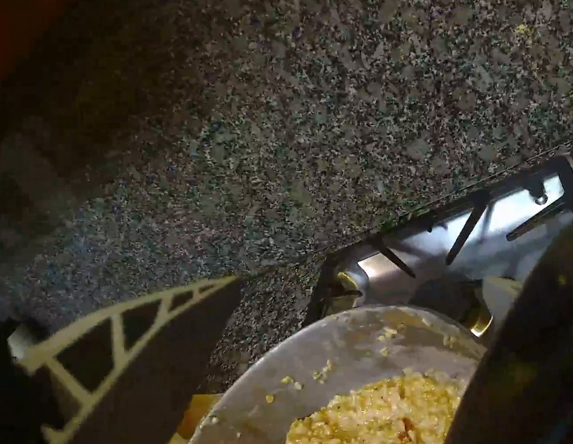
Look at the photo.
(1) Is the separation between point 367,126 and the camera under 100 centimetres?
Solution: yes
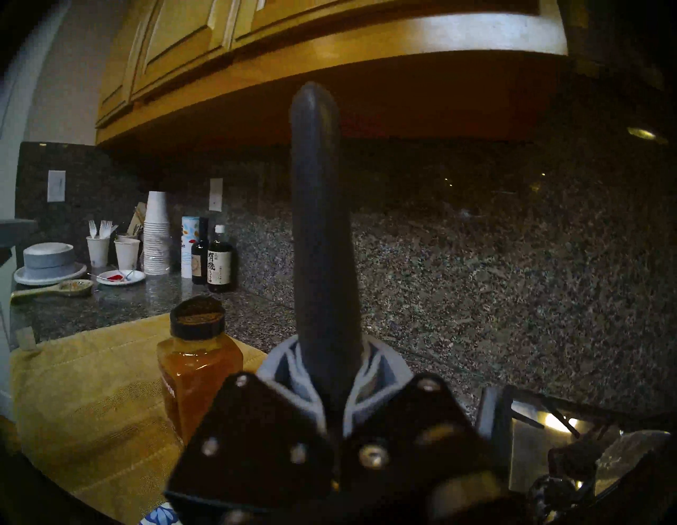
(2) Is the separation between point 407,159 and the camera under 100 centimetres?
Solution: yes
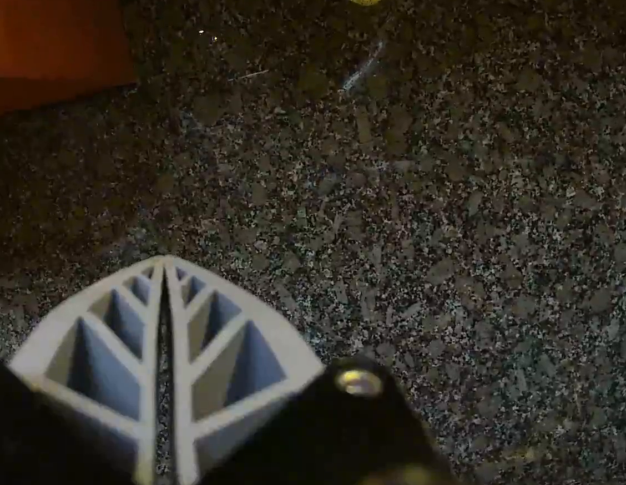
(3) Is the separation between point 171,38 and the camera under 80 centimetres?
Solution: yes
